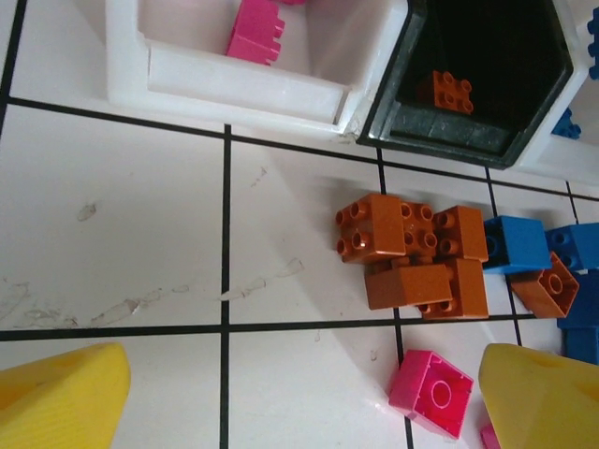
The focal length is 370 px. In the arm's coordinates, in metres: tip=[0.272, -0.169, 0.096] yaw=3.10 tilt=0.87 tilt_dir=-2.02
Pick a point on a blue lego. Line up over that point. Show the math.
Blue lego: at (575, 243)
Spot straight below the gripper: (219, 354)
Error right in the picture ≈ 0.229 m
Error up in the picture ≈ 0.072 m
Picture right, in the arm's axes = (cos(yaw), sin(yaw)) = (cos(3.10), sin(3.10)) = (-0.999, 0.042)
Picture up, in the arm's axes = (-sin(yaw), cos(yaw)) = (-0.042, -0.999)
Move = error right × picture right + error up × picture up = 0.229 × (-0.999, 0.042) + 0.072 × (-0.042, -0.999) = (-0.232, -0.062) m
New position = tip + move = (0.272, -0.169) + (-0.232, -0.062) = (0.040, -0.231) m
Length of the move = √((-0.232)² + (-0.062)²) = 0.240 m
Lined up already (within 0.02 m)? 0.240 ≥ 0.02, so no
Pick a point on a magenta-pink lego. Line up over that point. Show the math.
Magenta-pink lego: at (431, 390)
Spot straight below the gripper: (219, 354)
Error right in the picture ≈ 0.102 m
Error up in the picture ≈ -0.017 m
Picture right, in the arm's axes = (cos(yaw), sin(yaw)) = (cos(3.10), sin(3.10)) = (-0.999, 0.042)
Picture up, in the arm's axes = (-sin(yaw), cos(yaw)) = (-0.042, -0.999)
Move = error right × picture right + error up × picture up = 0.102 × (-0.999, 0.042) + (-0.017) × (-0.042, -0.999) = (-0.101, 0.021) m
New position = tip + move = (0.272, -0.169) + (-0.101, 0.021) = (0.171, -0.148) m
Length of the move = √((-0.101)² + 0.021²) = 0.103 m
Lined up already (within 0.02 m)? 0.103 ≥ 0.02, so no
